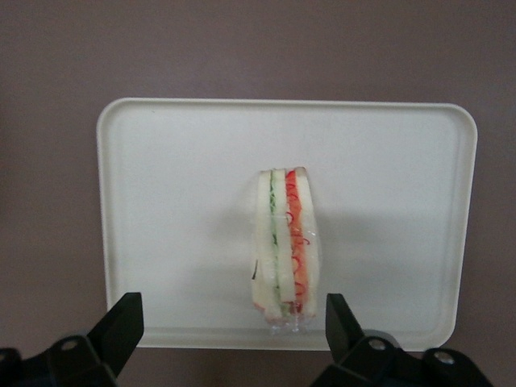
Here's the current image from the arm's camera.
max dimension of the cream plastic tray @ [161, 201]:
0.386 m
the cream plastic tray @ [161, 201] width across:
0.270 m
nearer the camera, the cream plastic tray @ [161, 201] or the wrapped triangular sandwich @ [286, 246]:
The wrapped triangular sandwich
